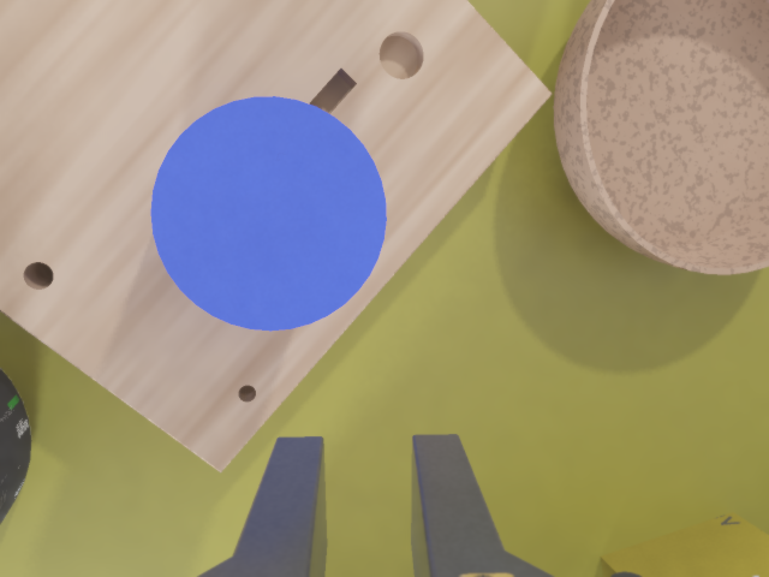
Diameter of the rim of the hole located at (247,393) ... 0.5 centimetres
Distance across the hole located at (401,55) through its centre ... 1.3 centimetres
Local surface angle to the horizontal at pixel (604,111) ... 0 degrees
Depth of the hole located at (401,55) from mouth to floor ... 0.6 centimetres
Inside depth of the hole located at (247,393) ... 0.8 centimetres
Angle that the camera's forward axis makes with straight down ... 16 degrees
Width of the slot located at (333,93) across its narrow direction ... 0.6 centimetres
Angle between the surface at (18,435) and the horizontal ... 90 degrees
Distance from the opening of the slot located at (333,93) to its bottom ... 0.9 centimetres
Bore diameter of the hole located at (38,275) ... 0.7 centimetres
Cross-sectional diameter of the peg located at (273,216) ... 4.4 centimetres
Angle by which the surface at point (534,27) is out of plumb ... 90 degrees
